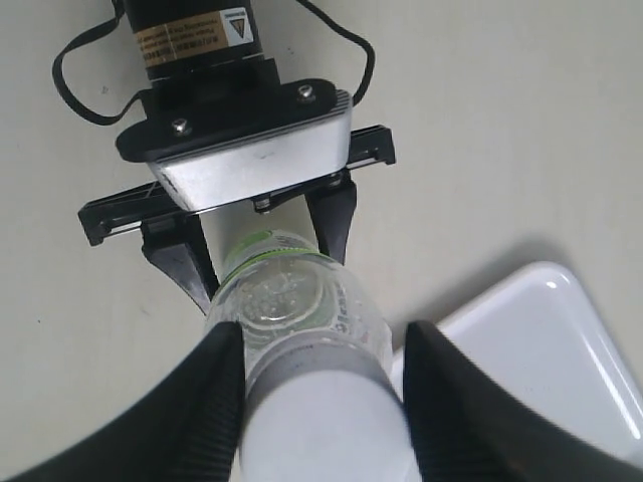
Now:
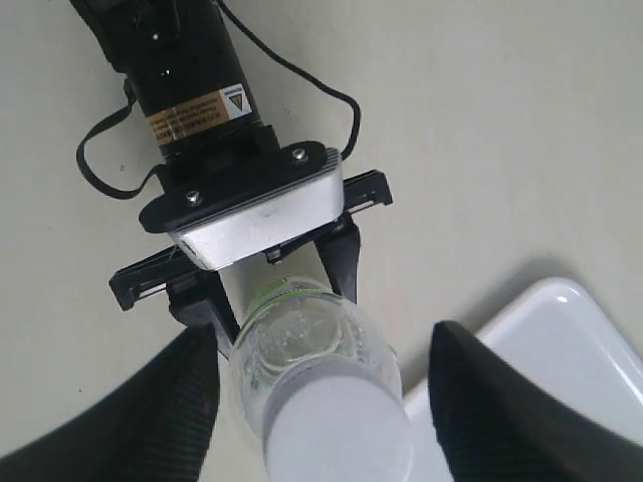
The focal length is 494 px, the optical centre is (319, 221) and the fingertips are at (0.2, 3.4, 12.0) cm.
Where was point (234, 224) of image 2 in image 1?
[224, 162]
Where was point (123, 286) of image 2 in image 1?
[93, 219]
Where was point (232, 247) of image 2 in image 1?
[219, 188]
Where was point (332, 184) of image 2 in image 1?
[339, 130]
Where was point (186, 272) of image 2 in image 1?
[164, 212]
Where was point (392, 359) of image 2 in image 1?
[384, 330]
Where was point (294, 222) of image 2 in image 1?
[293, 168]
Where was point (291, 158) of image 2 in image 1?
[297, 95]
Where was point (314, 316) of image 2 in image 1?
[303, 279]
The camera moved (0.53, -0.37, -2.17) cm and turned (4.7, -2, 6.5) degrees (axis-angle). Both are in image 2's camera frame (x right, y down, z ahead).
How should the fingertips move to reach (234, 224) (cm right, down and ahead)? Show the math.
Match in image 1: (224, 162)
Lens distortion: small
With the camera's turn undone = (224, 162) rotated by (-4.7, 2, -6.5) degrees = (239, 213)
Parallax in y = 213 - 224 = -11 px
Pixels from centre = 213 - 221 = -8 px
Depth = (focal length * move down - pixels from centre * move ahead) / parallax = (494 * (-0.37) - (-8) * (-2.17)) / (-11) = (-182.78 - 17.36) / (-11) = -200.14 / (-11) = 18.2 cm
Right of the camera = (x - centre x) * depth / focal length = (234 - 319) * 18.2 / 494 = -3.1 cm
Down from the camera = (y - centre y) * depth / focal length = (224 - 221) * 18.2 / 494 = 0.1 cm
Offset = (right, down, depth) - fingertips = (-3.1, 0.1, 18.2) - (0.2, 3.4, 12.0) = (-3.3, -3.3, 6.2) cm
If I closed now, would that point be between the fingertips? no
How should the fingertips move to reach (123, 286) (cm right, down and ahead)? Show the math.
Match in image 1: (93, 219)
Lens distortion: small
With the camera's turn undone = (93, 219) rotated by (-4.7, 2, -6.5) degrees = (116, 284)
Parallax in x = 116 - 123 = -7 px, too small to triangulate
Depth by eye: about 27.2 cm
Right of the camera = (x - centre x) * depth / focal length = (123 - 319) * 27.2 / 494 = -10.8 cm
Down from the camera = (y - centre y) * depth / focal length = (286 - 221) * 27.2 / 494 = 3.6 cm
Offset = (right, down, depth) - fingertips = (-10.8, 3.6, 27.2) - (0.2, 3.4, 12.0) = (-11.0, 0.2, 15.2) cm
If I closed now, would that point be between the fingertips? no
